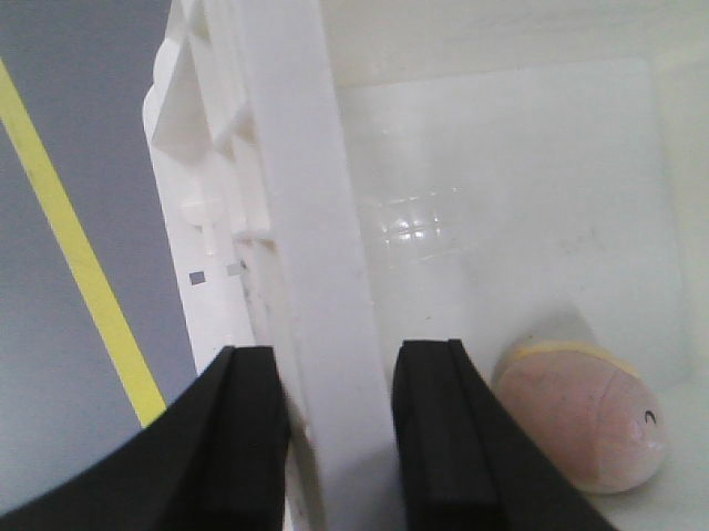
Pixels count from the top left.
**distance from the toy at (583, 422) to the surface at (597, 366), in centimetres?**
3.8 cm

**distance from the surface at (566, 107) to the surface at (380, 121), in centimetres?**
13.9 cm

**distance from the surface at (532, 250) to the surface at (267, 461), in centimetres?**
33.6 cm

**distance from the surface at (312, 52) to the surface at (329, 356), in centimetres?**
4.8 cm

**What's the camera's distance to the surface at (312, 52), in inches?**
3.5 in

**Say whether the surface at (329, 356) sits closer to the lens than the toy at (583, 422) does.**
Yep

